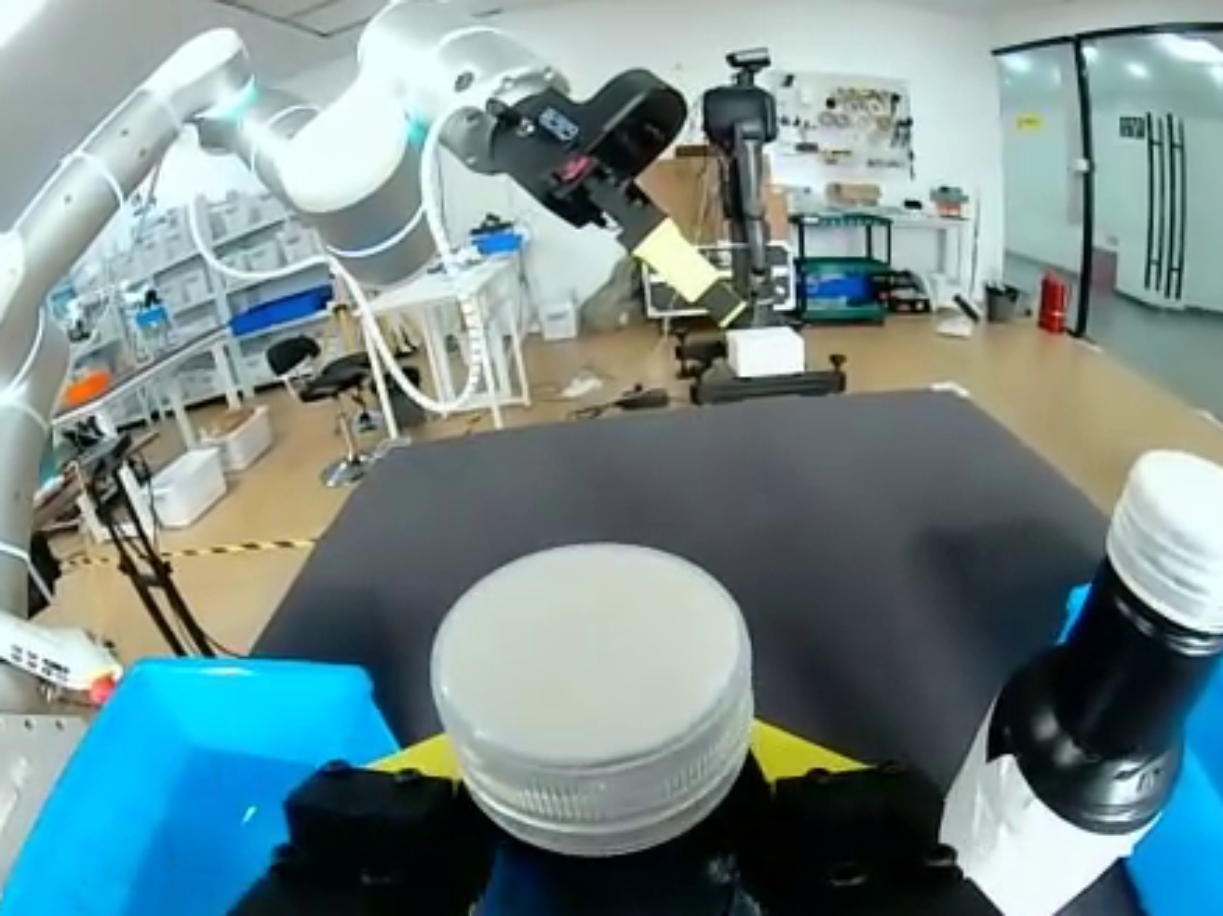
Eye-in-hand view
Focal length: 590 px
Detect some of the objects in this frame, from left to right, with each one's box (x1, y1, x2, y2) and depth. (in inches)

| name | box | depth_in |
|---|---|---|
| white storage bin | [151, 447, 226, 528] | 82.9 |
| white storage bin | [207, 405, 274, 472] | 103.1 |
| blue plastic bin | [232, 285, 332, 338] | 136.1 |
| small white box | [246, 240, 285, 274] | 129.7 |
| black office chair | [265, 335, 371, 489] | 85.7 |
| small white box | [276, 223, 321, 263] | 128.2 |
| small white box | [539, 299, 578, 341] | 149.7 |
| cardboard box | [637, 156, 790, 243] | 137.4 |
| small white box | [726, 327, 804, 380] | 93.1 |
| white pegboard | [762, 67, 913, 182] | 136.2 |
| cardboard box | [824, 182, 882, 207] | 146.2 |
| red fire extinguisher | [1039, 274, 1069, 335] | 125.5 |

